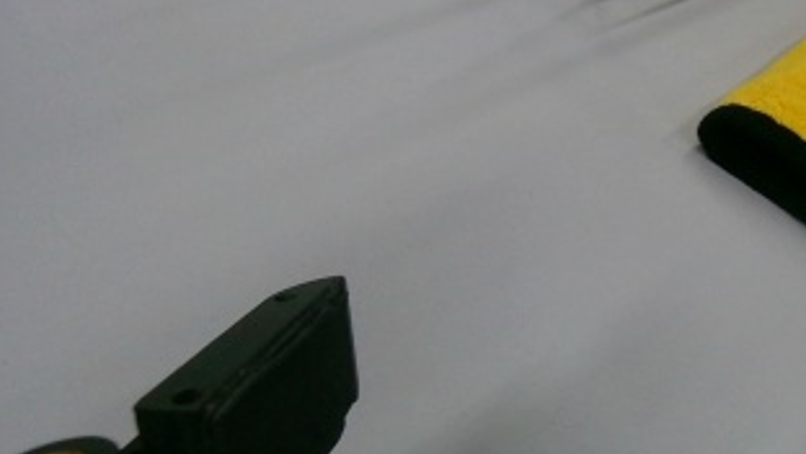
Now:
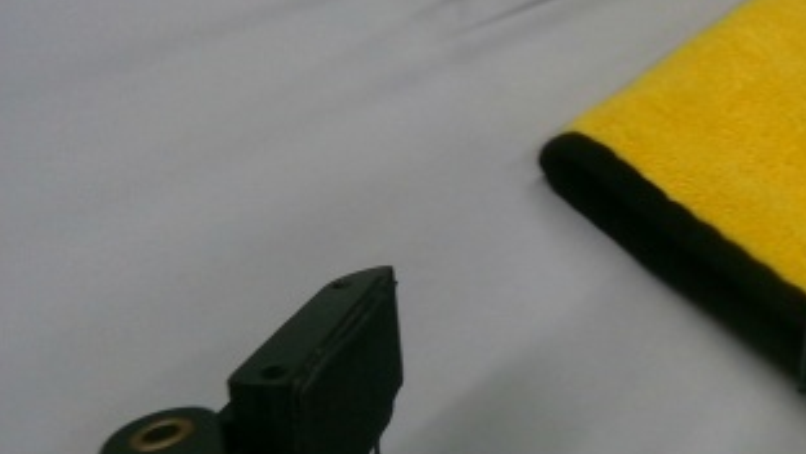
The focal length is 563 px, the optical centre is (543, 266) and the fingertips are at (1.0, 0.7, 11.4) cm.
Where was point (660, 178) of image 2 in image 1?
out of view
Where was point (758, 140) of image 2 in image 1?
out of view
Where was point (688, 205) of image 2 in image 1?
out of view
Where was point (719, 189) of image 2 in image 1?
out of view
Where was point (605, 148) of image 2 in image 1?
[765, 115]
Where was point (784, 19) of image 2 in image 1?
out of view
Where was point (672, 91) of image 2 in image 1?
out of view
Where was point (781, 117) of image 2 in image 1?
out of view
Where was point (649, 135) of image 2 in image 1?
[800, 106]
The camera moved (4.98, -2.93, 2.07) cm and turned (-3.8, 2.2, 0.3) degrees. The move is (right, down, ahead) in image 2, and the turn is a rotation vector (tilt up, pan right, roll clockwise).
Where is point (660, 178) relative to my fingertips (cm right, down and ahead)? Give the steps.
Match in image 1: out of view, so can't triangulate
Depth by eye ≈ 16.7 cm
Right of the camera = (x - centre x) × depth / focal length = (660 - 543) × 16.7 / 563 = 3.5 cm
Down from the camera = (y - centre y) × depth / focal length = (178 - 266) × 16.7 / 563 = -2.6 cm
From the fingertips = (right, down, depth) - fingertips = (3.5, -2.6, 16.7) - (1.0, 0.7, 11.4) = (2.5, -3.3, 5.3) cm
Between the fingers? no
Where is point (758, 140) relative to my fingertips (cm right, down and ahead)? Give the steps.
Match in image 1: out of view, so can't triangulate
Depth by eye ≈ 18.7 cm
Right of the camera = (x - centre x) × depth / focal length = (758 - 543) × 18.7 / 563 = 7.1 cm
Down from the camera = (y - centre y) × depth / focal length = (140 - 266) × 18.7 / 563 = -4.2 cm
From the fingertips = (right, down, depth) - fingertips = (7.1, -4.2, 18.7) - (1.0, 0.7, 11.4) = (6.1, -4.9, 7.3) cm
Between the fingers? no
